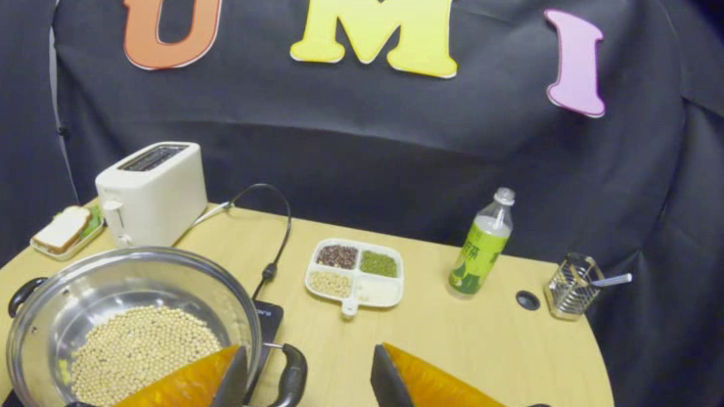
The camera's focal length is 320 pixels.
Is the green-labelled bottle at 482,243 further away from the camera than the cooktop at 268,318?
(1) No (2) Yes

(2)

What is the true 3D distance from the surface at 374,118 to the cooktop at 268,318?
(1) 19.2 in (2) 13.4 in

(1)

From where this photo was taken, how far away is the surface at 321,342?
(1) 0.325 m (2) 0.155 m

(1)

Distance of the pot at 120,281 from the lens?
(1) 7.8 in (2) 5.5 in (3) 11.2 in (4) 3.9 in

(3)

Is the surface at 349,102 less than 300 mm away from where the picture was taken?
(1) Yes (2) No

(2)

